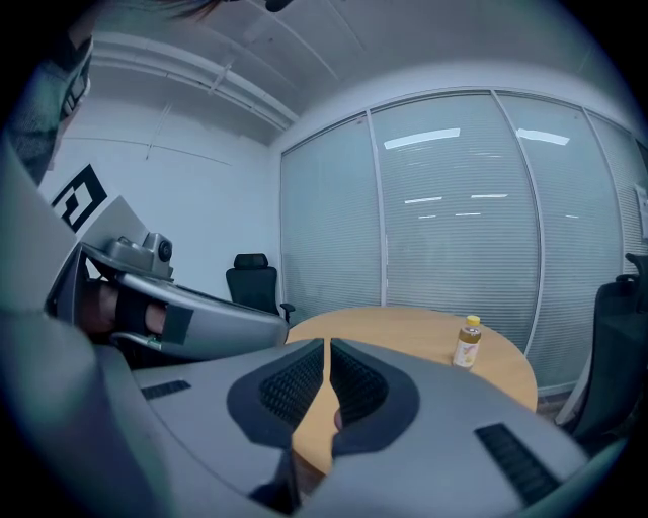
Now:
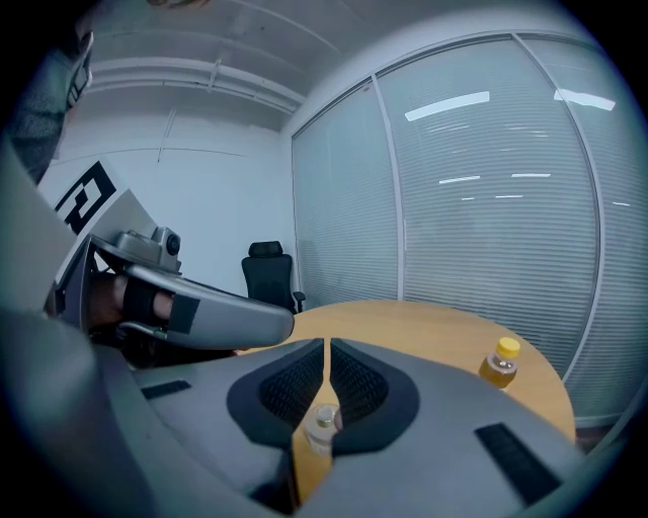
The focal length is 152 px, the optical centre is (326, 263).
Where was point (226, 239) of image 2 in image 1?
[210, 249]
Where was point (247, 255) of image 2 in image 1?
[232, 266]
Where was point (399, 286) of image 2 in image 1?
[382, 294]
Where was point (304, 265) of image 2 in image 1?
[288, 277]
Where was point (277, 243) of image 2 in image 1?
[263, 255]
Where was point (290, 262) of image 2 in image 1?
[275, 274]
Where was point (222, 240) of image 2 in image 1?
[206, 250]
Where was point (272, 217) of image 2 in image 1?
[257, 229]
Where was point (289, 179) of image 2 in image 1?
[276, 194]
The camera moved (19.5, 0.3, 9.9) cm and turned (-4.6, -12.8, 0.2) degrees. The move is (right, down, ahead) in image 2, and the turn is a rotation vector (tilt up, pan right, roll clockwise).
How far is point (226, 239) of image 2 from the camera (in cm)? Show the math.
Same point in image 1: (210, 249)
Lens distortion: too large to triangulate
Depth: about 134.8 cm
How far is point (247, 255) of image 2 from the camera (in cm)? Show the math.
Same point in image 1: (232, 266)
Lens distortion: too large to triangulate
Depth: about 149.2 cm
